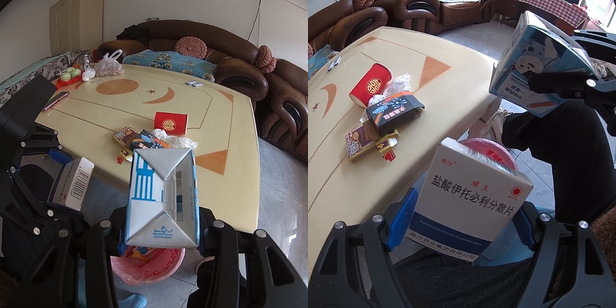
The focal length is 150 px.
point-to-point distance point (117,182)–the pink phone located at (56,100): 51.3 centimetres
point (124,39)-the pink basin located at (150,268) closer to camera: the pink basin located at (150,268)
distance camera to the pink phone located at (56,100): 51.8 centimetres
